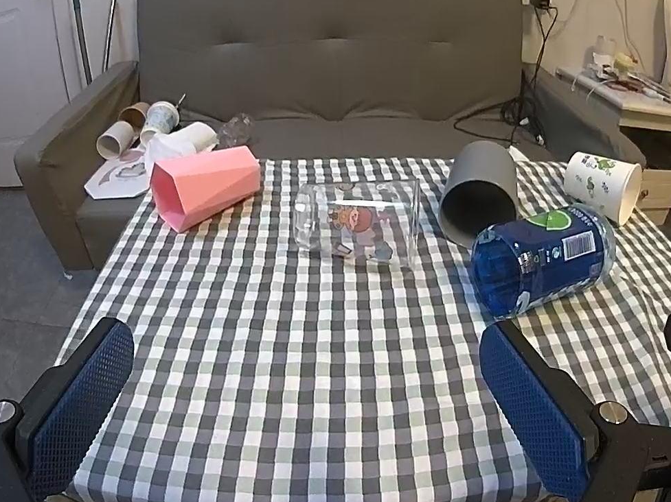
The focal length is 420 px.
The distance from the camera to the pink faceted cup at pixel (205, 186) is thirty-seven centimetres.
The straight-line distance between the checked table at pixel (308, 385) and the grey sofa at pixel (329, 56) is one hundred four centimetres.
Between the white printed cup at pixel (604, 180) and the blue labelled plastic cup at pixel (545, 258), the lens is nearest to the blue labelled plastic cup.
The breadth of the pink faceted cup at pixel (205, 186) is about six centimetres.
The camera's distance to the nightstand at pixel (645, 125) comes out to ninety-six centimetres.
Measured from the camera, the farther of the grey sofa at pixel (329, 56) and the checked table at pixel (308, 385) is the grey sofa.
